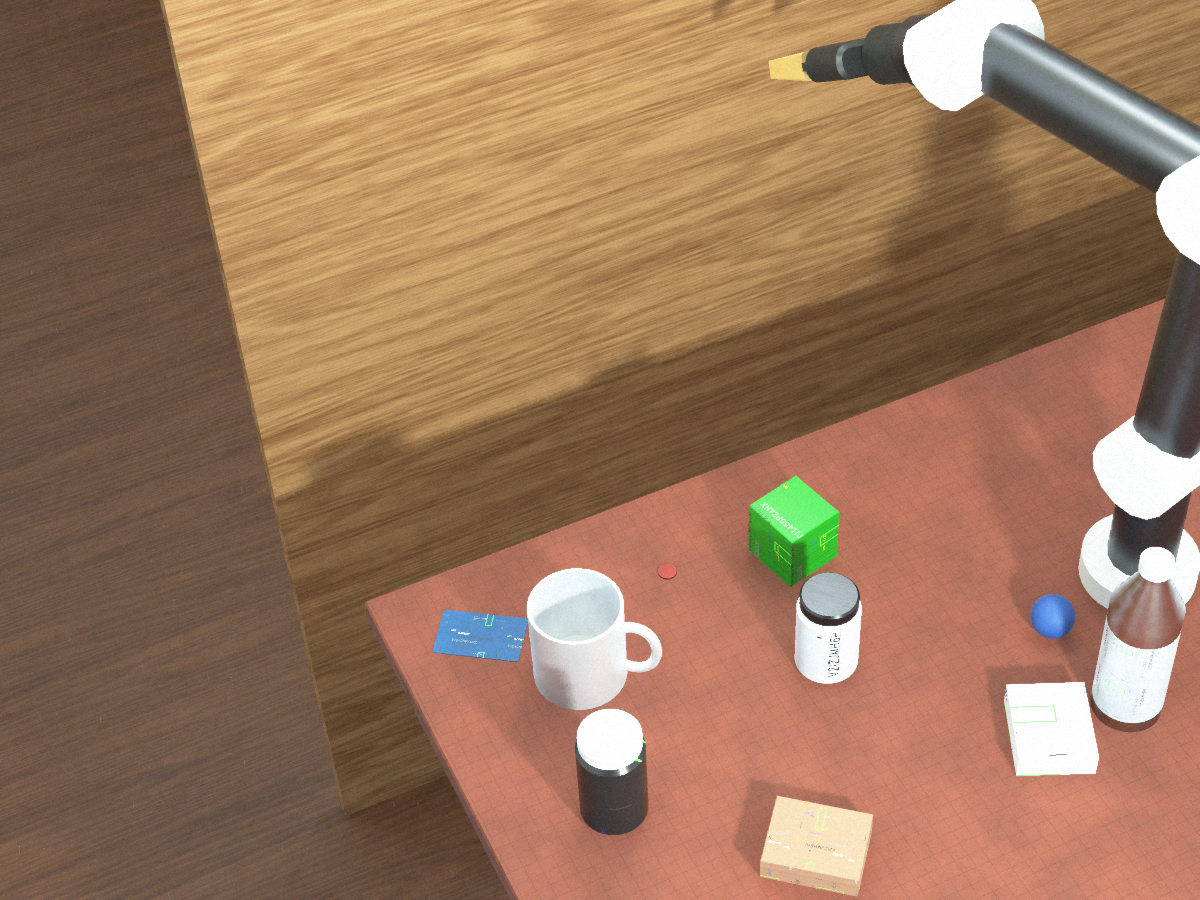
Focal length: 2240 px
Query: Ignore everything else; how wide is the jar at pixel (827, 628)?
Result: 0.06 meters.
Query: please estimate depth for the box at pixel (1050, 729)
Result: 2.07 meters.
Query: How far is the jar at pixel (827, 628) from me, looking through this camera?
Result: 2.09 meters.
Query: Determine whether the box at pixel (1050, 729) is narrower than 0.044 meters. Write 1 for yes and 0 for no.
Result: 0
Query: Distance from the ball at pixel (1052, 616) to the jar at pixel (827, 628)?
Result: 0.23 meters.
